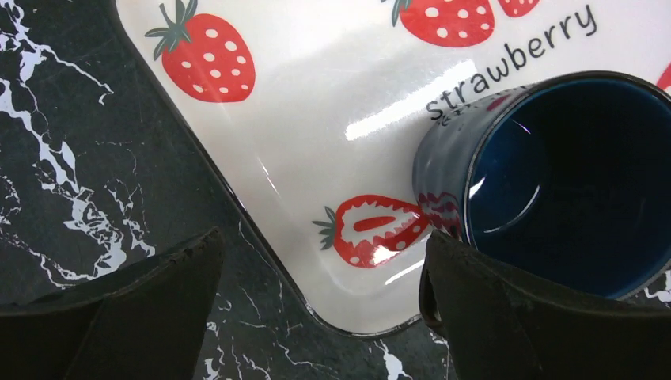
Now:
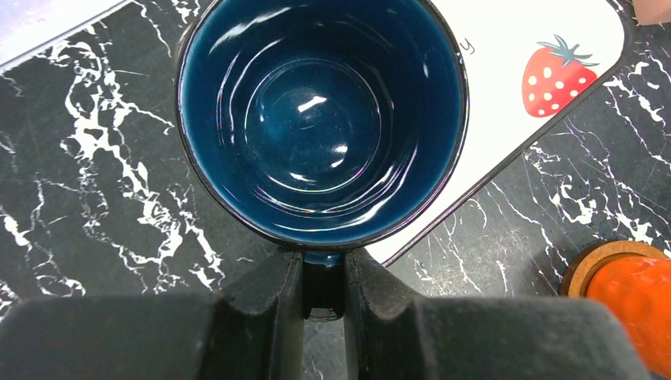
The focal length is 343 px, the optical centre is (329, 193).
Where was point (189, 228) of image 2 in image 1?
[136, 243]
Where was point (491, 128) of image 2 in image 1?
hidden
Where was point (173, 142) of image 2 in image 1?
[113, 118]
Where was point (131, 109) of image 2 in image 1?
[46, 56]
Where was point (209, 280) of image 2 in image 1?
hidden
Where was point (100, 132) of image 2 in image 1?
[1, 87]
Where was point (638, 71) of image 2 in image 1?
out of view
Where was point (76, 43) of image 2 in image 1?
out of view
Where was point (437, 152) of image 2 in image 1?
moved
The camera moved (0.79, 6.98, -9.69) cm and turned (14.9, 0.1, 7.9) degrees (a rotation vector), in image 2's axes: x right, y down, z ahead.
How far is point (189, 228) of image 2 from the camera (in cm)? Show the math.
In image 1: (136, 243)
Lens distortion: small
With the camera's turn undone = (136, 243) rotated by (-14.9, -0.1, -7.9) degrees = (134, 369)
Disparity in y = 369 - 228 = 141 px
Pixels from centre = 369 - 193 = 176 px
Depth = (focal length * move down - pixels from centre * move ahead) / disparity = (343 * 6.98 - 176 * (-9.69)) / 141 = (2394.14 - (-1705.44)) / 141 = 4099.58 / 141 = 29.1 cm
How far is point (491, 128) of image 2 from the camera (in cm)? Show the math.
In image 1: hidden, so can't triangulate
Estimated depth: about 30.3 cm
